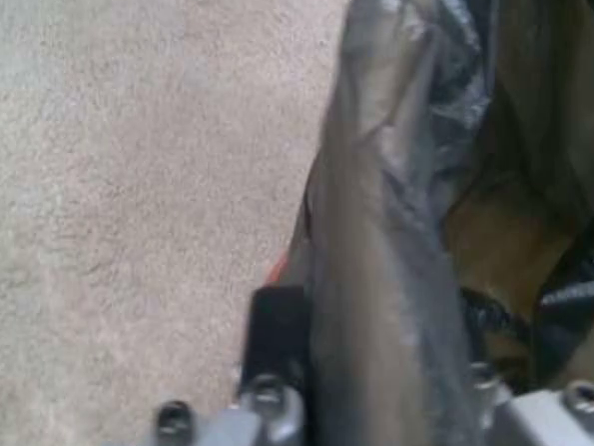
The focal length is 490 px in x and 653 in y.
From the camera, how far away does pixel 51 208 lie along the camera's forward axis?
0.288 metres

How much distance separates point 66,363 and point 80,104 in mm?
131

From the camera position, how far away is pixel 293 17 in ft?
1.379

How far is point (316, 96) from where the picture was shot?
401 mm

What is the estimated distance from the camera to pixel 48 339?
0.258m

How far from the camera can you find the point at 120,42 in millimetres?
349

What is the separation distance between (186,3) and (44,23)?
10.1cm

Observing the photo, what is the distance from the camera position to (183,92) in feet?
1.161

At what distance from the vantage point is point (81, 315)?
26.8 cm

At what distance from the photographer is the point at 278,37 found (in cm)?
40.7

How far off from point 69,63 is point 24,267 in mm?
114

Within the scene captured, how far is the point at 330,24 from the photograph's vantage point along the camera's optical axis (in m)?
0.436

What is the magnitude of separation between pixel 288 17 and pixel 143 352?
0.246m

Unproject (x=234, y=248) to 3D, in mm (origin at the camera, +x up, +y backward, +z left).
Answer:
(-13, -319, 41)

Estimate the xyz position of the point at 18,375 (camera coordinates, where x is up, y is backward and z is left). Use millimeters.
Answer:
(-58, -247, 142)

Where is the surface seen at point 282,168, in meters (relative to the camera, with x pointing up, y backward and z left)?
(0.029, -0.361, 0.011)
